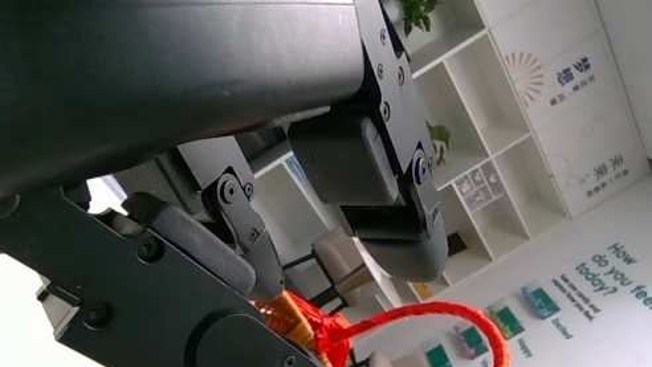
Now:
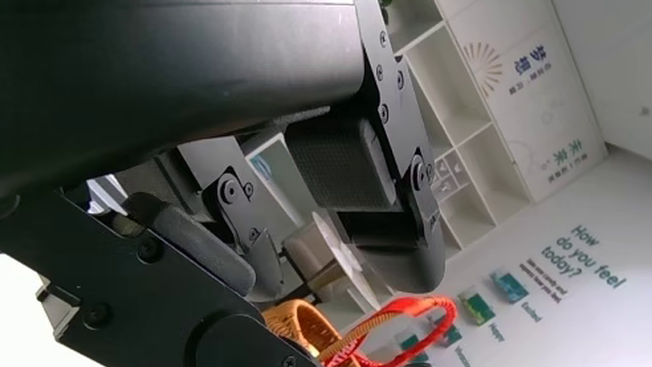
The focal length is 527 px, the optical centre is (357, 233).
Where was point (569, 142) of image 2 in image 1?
[610, 157]
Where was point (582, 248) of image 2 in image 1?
[618, 266]
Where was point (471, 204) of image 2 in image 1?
[504, 216]
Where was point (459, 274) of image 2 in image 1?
[488, 286]
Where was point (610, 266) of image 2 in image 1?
[647, 287]
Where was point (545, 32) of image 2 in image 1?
[590, 43]
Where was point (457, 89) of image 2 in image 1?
[497, 98]
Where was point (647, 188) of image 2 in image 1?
out of view
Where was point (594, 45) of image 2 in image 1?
[641, 58]
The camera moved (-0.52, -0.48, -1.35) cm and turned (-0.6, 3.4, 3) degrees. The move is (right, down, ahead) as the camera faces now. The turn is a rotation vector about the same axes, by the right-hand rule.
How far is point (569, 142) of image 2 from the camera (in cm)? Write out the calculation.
Match in image 1: (610, 157)
Lens distortion: small
Corrected for the turn = (610, 157) rotated by (0.6, -3.4, -3) degrees = (569, 141)
Parallax in y = 141 - 142 = -1 px, too small to triangulate
Estimated depth ~ 405.5 cm
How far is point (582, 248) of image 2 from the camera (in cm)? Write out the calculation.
Match in image 1: (618, 266)
Lens distortion: small
Corrected for the turn = (618, 266) rotated by (0.6, -3.4, -3) degrees = (581, 247)
Parallax in x = 581 - 582 = -1 px, too small to triangulate
Estimated depth ~ 363.7 cm
